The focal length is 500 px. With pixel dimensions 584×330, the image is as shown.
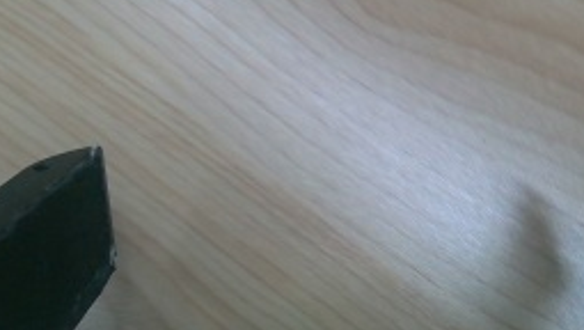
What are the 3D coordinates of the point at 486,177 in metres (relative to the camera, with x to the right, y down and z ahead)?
(0.044, 0.003, 0.112)

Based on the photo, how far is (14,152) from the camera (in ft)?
0.389

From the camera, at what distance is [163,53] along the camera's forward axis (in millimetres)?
122

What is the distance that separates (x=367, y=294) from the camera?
108 mm

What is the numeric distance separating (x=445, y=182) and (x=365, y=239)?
0.074ft

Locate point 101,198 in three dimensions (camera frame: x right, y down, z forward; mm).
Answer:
(-32, 5, 85)

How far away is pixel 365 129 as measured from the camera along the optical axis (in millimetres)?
116

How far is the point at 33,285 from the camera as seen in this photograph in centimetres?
6.8

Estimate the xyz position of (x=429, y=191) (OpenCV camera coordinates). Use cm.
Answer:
(3.1, 0.6, 11.2)

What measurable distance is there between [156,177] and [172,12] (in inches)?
1.67

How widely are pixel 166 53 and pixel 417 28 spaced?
63 mm

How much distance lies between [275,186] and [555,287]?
0.064 m

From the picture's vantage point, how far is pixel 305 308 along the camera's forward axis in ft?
0.356

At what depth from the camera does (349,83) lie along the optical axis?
4.66 inches

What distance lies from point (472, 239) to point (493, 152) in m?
0.021

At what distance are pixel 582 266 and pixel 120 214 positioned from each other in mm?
103

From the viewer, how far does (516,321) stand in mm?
106

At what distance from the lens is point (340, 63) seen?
0.392 feet
